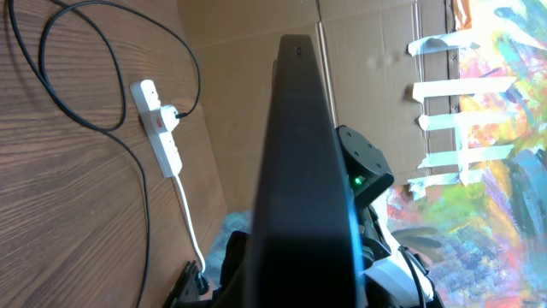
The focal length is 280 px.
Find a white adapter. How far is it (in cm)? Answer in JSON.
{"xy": [158, 115], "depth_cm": 53.4}
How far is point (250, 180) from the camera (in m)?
1.010
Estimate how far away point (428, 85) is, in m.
0.892
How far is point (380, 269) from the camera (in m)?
0.365
